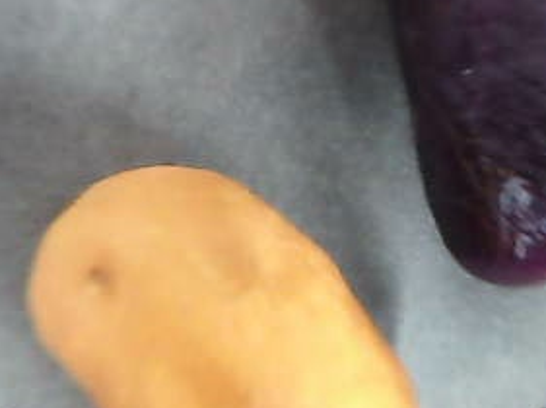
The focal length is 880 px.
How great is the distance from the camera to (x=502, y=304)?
0.24 meters

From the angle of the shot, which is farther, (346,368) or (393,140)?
(393,140)

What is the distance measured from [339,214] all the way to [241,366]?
0.07 m

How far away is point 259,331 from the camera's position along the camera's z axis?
173mm

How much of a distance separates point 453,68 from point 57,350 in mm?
112

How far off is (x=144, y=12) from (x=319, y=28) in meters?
0.05

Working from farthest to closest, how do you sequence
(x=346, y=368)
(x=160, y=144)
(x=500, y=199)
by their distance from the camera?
(x=160, y=144)
(x=500, y=199)
(x=346, y=368)

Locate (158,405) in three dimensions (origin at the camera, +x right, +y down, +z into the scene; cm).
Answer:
(-2.3, 4.0, 17.4)

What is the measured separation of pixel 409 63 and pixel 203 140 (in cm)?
5.6

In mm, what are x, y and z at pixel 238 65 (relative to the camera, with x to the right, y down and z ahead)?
(-9, -36, 235)

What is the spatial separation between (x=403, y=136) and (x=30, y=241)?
0.10 meters

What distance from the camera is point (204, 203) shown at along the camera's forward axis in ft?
0.61

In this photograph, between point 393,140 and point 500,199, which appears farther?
point 393,140

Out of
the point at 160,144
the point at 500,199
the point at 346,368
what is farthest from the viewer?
the point at 160,144

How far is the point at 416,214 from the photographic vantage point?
239 millimetres

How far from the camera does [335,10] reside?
241mm

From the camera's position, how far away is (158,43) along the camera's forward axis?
232mm

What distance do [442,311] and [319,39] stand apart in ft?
0.26

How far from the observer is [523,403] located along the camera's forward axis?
0.784 ft

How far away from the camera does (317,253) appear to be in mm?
187

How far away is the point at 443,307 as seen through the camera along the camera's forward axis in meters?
0.24

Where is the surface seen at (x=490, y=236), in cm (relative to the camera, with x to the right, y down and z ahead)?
(5.2, 0.8, 21.2)
